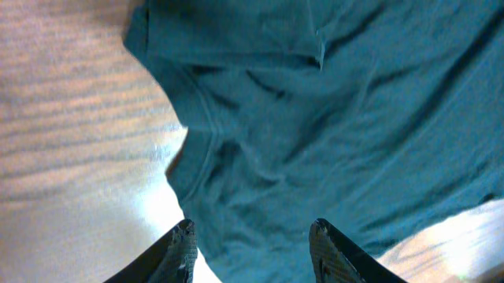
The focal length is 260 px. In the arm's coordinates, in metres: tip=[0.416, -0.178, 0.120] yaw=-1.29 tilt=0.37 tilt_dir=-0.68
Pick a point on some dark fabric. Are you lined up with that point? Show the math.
Dark fabric: at (335, 93)
Where the gripper would land: (207, 146)
Gap right in the image: about 0.116 m
Gap up in the image: about 0.042 m
Image right, in the arm's axes = (cos(yaw), sin(yaw)) = (cos(-1.29), sin(-1.29)) = (0.277, -0.961)
Image up, in the arm's axes = (-sin(yaw), cos(yaw)) = (0.961, 0.277)
Move = gap right * image right + gap up * image up = 0.116 * (0.277, -0.961) + 0.042 * (0.961, 0.277) = (0.072, -0.100) m
Goal = tip + move = (0.416, -0.178) + (0.072, -0.100) = (0.488, -0.278) m
Distance to move = sqrt(0.072^2 + (-0.100)^2) = 0.123 m
Lined up (within 0.02 m)? 0.123 >= 0.02, so no
